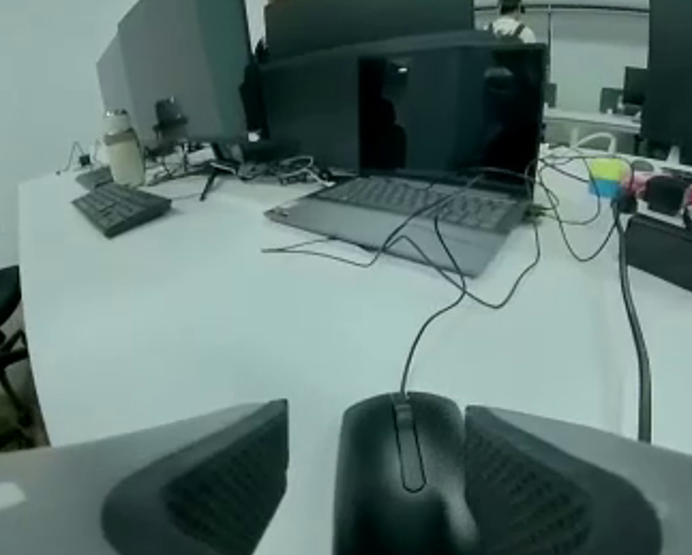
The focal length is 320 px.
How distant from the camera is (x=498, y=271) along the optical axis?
274mm

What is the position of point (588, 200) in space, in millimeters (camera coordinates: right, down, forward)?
(340, -105, 378)

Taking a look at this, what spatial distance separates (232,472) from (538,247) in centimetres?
32.9

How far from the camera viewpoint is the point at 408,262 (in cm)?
30.3

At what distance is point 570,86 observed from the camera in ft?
7.152

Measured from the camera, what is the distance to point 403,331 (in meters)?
0.224

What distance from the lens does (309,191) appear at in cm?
55.4

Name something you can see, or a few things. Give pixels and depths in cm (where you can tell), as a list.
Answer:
- laptop [405,204]: 41.5 cm
- thick black cable [643,382]
- black corded computer mouse [412,538]: 9.2 cm

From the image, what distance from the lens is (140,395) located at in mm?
190

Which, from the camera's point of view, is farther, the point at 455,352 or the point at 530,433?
the point at 455,352

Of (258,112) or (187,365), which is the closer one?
(187,365)

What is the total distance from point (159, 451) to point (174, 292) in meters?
0.273

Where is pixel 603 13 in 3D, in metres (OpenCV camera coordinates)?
(2.111, -2.178, 1.712)

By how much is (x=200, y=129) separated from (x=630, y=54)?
3261 mm

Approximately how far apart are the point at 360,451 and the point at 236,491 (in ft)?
0.219

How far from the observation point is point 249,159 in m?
0.829

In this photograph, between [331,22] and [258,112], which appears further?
[331,22]

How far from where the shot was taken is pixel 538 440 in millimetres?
64
